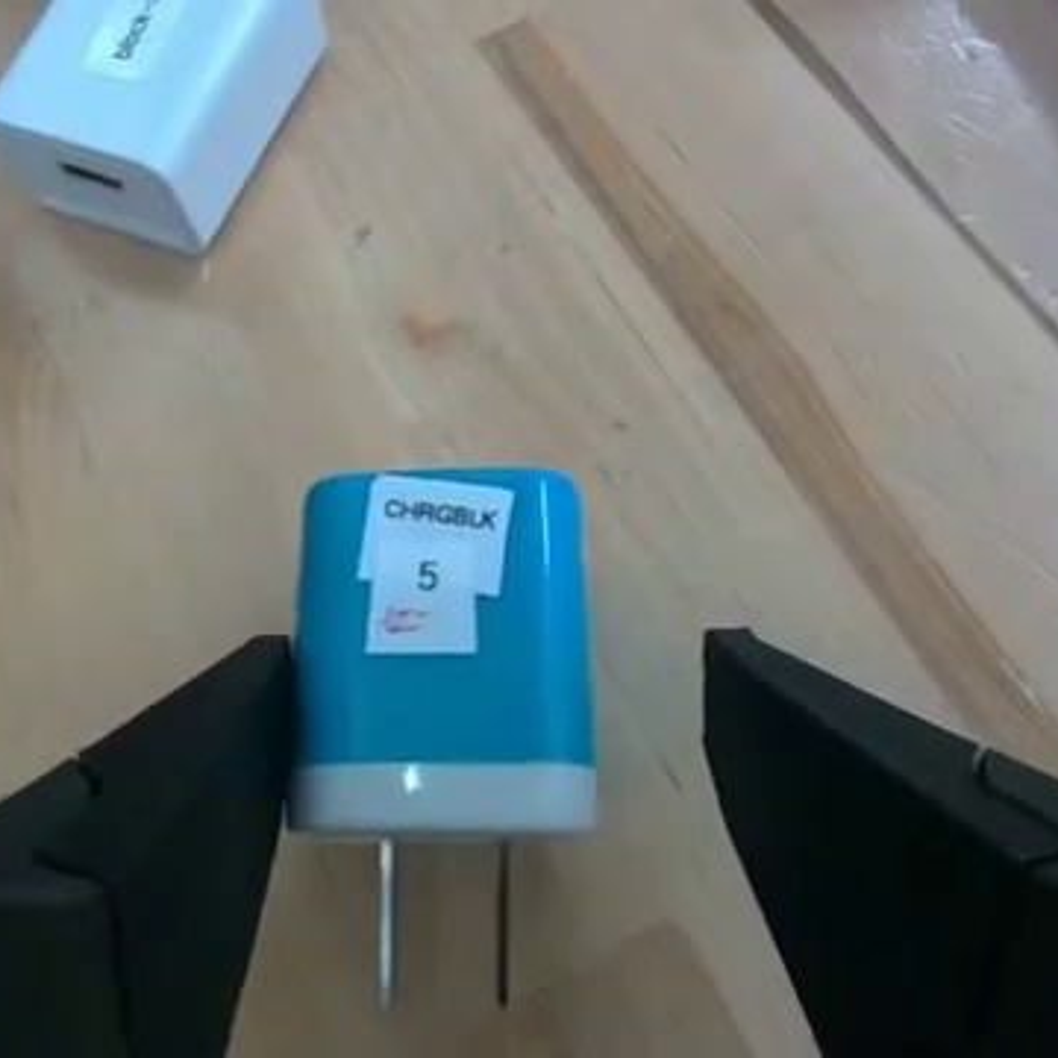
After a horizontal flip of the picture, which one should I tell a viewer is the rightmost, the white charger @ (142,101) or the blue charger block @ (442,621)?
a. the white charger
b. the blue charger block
a.

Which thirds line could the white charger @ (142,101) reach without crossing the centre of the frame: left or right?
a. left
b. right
a.

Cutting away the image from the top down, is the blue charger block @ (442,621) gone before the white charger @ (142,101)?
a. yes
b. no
b.

